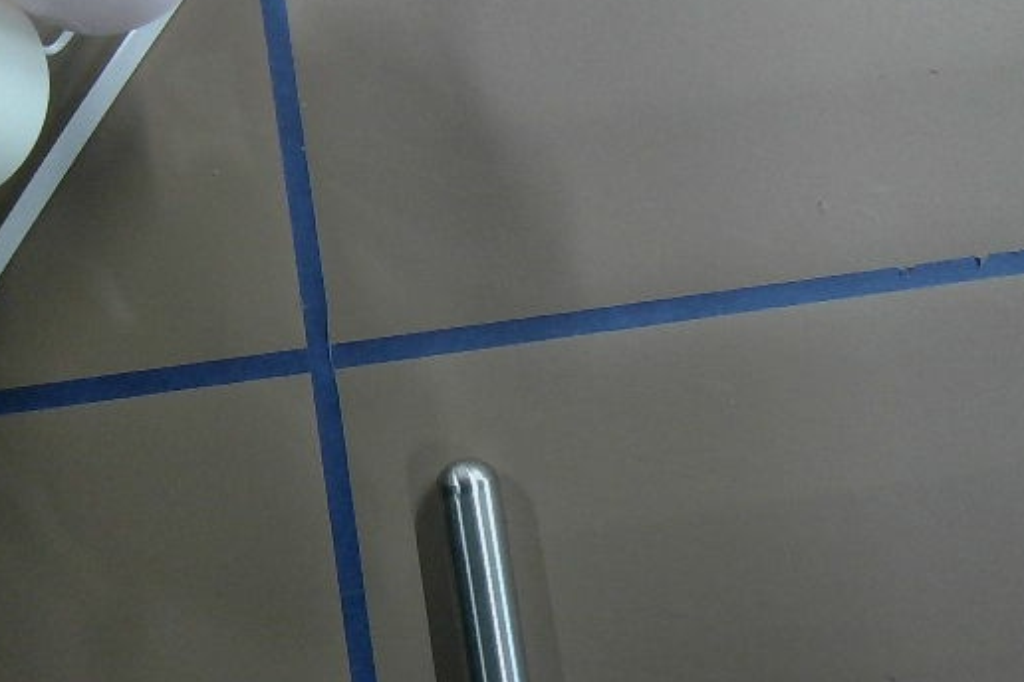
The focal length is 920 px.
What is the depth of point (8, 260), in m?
0.36
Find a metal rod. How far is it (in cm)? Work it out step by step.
Location: (471, 488)
Edge pixels: (469, 641), (518, 633)
Apparent span = sqrt((518 - 469)**2 + (641 - 633)**2) = 50 px
Physical span ~ 1.8 cm
Distance from the camera = focal length * physical span / apparent span = 920 * 1.8 / 50 = 33.1 cm
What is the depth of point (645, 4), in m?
0.37
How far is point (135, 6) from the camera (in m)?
0.28
